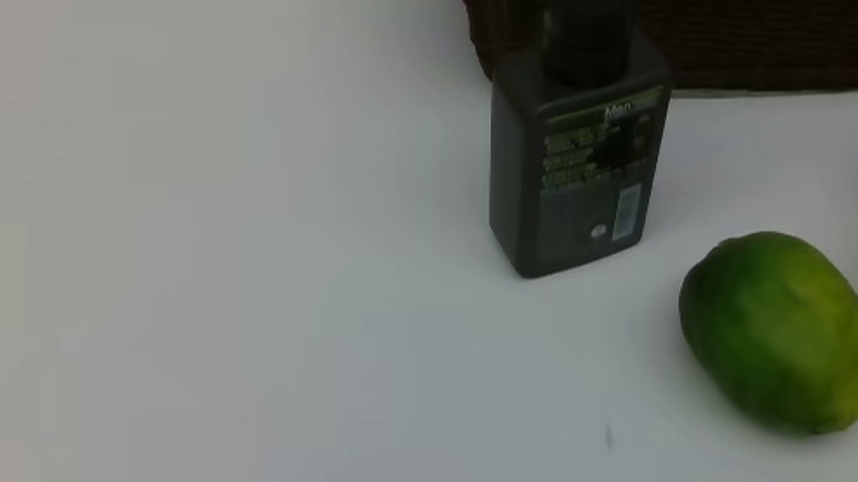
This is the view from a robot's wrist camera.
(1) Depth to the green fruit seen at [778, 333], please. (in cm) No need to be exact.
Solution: 33 centimetres.
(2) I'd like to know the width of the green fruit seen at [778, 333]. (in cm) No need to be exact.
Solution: 5 centimetres.
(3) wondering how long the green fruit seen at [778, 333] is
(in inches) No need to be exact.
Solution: 3 inches.
